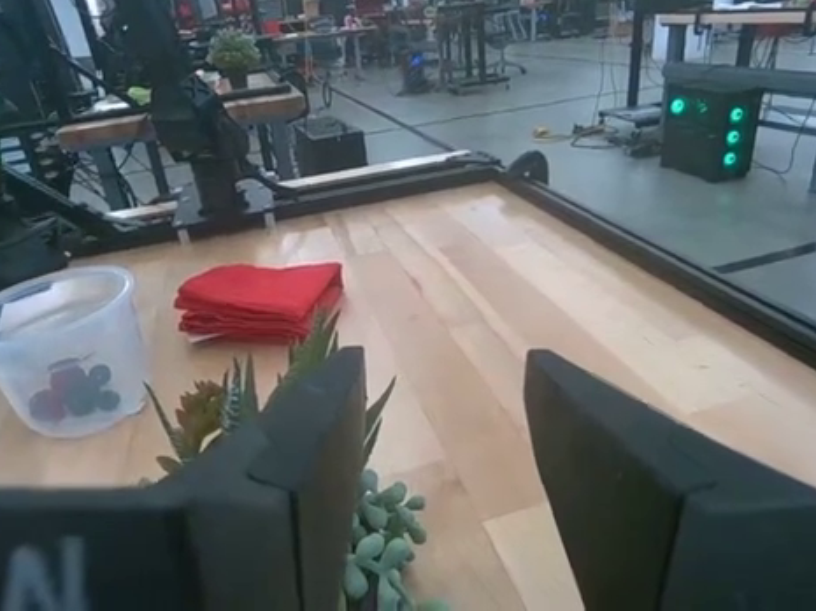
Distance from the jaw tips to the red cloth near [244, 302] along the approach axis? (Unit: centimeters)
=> around 34.5 centimetres
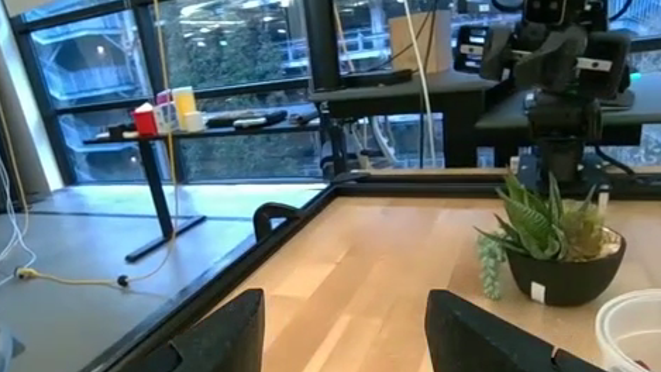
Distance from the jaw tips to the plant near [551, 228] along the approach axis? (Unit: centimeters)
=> around 27.0 centimetres
